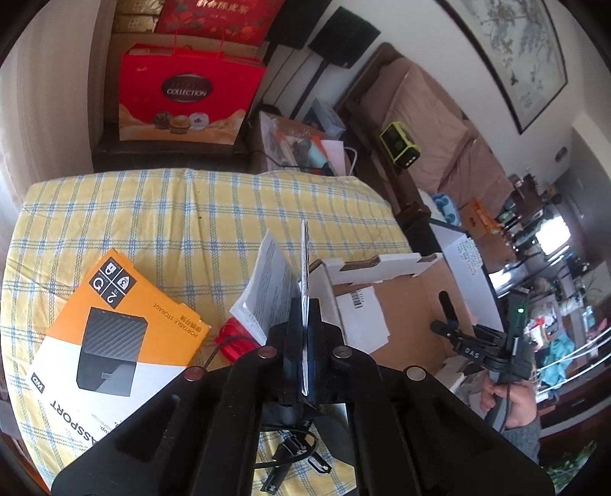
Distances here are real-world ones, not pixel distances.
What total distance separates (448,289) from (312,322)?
31.6 cm

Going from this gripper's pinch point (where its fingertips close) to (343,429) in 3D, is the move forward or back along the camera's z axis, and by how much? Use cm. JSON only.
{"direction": "forward", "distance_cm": 2.0}

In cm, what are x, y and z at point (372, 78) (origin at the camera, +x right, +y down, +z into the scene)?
(30.7, -74.2, 82.2)

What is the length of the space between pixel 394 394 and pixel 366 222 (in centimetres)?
32.9

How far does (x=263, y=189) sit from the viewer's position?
0.968ft

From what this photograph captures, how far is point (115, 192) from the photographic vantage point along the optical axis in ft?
0.621

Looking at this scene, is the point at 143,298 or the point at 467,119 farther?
the point at 467,119

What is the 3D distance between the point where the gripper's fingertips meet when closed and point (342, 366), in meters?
0.060

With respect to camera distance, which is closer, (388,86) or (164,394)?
(164,394)

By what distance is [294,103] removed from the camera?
90.6 centimetres

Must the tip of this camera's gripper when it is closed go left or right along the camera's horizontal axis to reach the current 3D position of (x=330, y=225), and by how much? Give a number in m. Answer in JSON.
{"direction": "right", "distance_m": 0.037}

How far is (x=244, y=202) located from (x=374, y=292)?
0.192 m

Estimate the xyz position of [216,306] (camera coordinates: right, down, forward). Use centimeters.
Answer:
(-7.8, 5.5, 19.6)

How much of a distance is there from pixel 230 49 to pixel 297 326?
0.592 meters

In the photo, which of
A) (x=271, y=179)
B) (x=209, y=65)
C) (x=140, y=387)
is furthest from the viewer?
(x=209, y=65)

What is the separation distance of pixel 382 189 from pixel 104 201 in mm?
657

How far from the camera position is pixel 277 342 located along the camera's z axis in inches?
3.44

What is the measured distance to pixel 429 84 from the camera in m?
0.752

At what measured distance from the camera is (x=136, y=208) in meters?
0.195

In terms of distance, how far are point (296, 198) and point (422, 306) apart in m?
0.257

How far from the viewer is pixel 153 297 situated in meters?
0.135

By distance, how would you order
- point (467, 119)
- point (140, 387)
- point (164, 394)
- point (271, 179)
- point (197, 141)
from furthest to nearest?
point (467, 119) > point (197, 141) > point (271, 179) > point (140, 387) > point (164, 394)

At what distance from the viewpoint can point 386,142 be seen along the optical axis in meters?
0.662

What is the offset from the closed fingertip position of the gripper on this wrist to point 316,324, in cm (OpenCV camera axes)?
(0.5, -0.1, -3.5)

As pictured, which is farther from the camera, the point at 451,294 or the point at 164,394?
the point at 451,294

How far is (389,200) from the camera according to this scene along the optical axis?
628mm

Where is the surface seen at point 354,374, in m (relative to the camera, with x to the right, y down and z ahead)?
(0.016, 0.041, 0.066)
